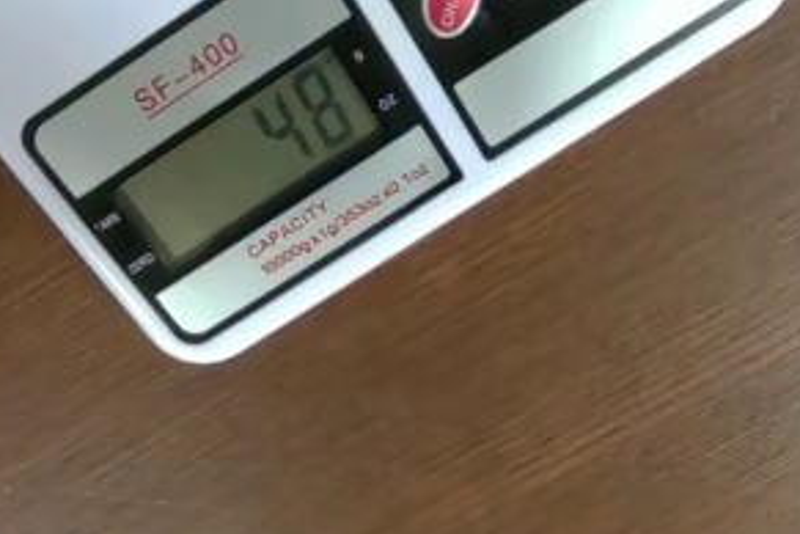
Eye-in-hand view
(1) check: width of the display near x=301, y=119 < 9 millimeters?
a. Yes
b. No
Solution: b.
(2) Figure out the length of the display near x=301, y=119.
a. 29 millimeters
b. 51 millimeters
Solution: b.
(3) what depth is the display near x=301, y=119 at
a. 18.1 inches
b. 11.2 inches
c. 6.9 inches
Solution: c.
